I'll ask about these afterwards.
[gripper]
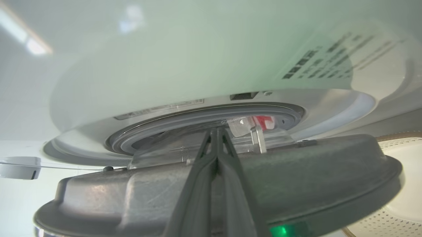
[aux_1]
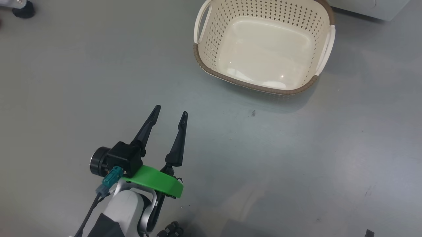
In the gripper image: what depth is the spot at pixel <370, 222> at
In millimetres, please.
386 mm

